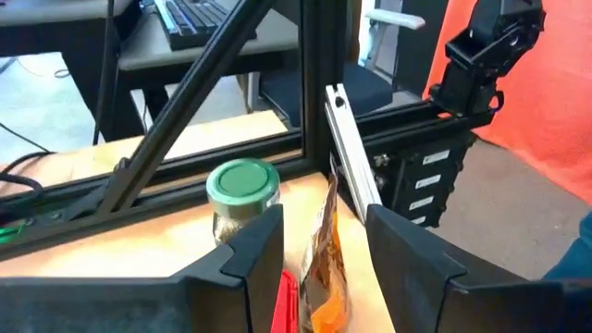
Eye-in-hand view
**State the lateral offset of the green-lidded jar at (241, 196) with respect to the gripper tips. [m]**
I'd say 0.043 metres left.

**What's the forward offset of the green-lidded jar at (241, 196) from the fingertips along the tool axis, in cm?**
6.2 centimetres more.

